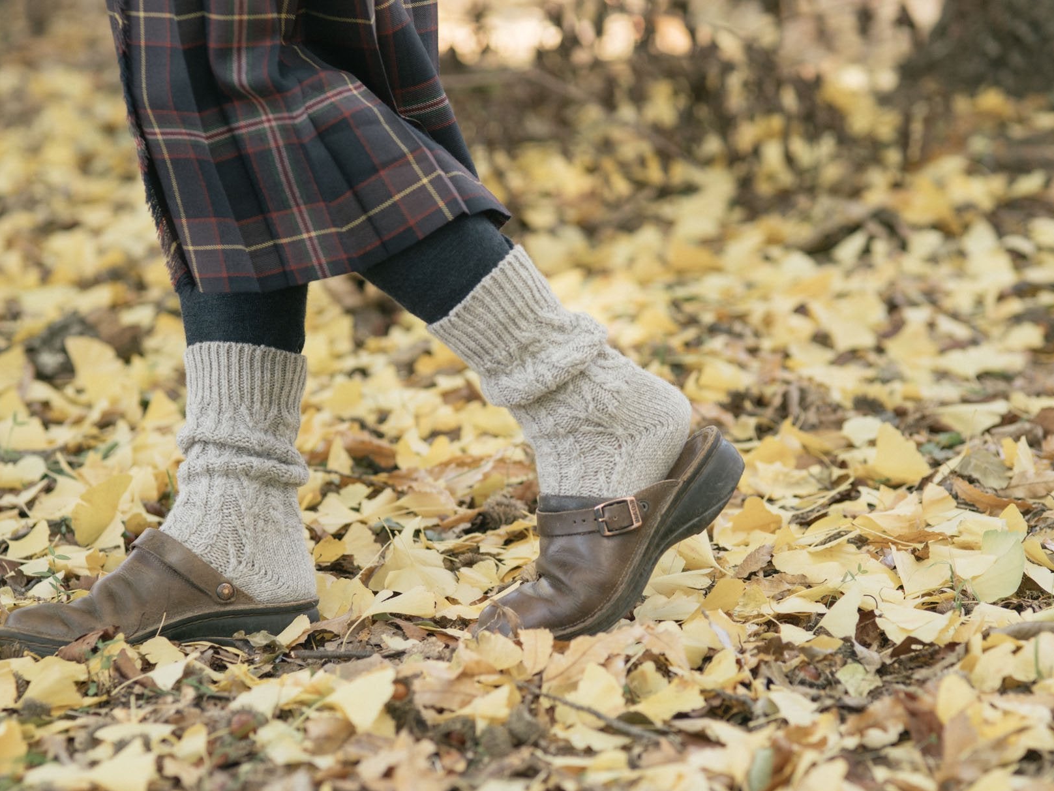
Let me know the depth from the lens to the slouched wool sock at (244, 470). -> Looks like 140.7 centimetres.
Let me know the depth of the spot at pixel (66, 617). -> Looks like 137.3 centimetres.
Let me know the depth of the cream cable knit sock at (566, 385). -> Looks like 135.8 centimetres.
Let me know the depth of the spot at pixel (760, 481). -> Looks like 164.2 centimetres.
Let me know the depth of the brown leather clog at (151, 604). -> Looks like 139.4 centimetres.
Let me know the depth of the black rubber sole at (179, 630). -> Looks like 140.9 centimetres.
